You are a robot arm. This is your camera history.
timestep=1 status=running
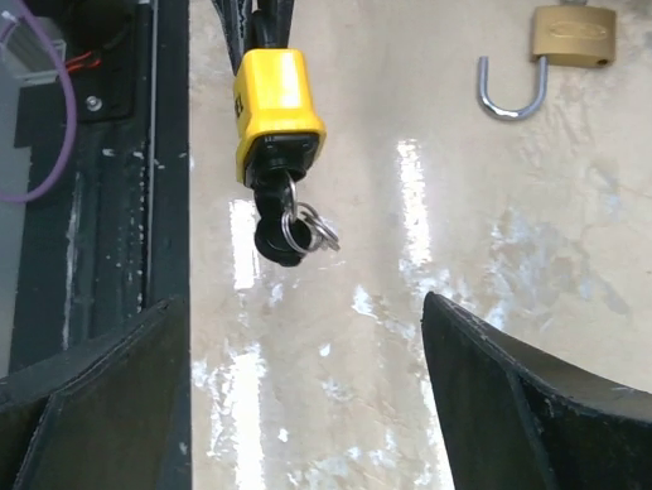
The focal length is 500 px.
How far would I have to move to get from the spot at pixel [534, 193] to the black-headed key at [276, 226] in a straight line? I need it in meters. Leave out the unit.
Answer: 0.295
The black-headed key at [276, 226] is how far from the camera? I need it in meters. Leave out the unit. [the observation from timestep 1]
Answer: 0.180
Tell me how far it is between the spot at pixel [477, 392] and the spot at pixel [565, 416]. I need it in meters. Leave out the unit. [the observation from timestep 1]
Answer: 0.035
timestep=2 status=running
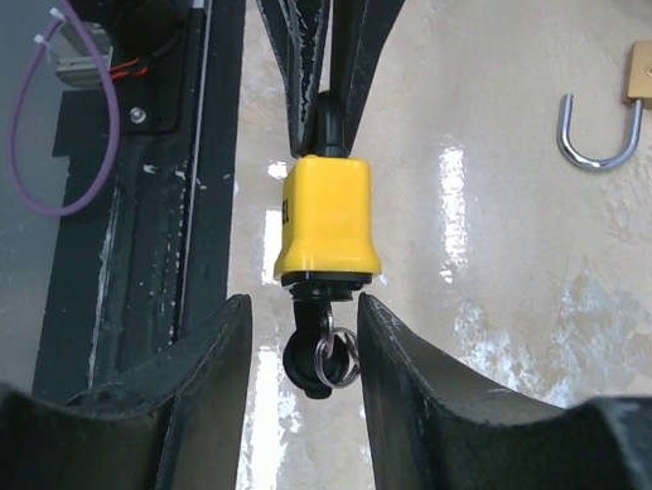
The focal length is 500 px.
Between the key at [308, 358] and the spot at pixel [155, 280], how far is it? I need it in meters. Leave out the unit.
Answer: 0.271
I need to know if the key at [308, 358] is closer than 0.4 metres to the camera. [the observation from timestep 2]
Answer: Yes
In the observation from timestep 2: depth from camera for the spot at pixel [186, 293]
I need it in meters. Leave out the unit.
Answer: 0.391
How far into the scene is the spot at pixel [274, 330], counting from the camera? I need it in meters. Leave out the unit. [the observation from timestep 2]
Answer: 0.375
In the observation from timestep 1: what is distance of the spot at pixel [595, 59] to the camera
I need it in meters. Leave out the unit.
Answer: 0.425
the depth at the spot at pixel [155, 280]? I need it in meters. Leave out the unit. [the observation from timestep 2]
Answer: 0.392
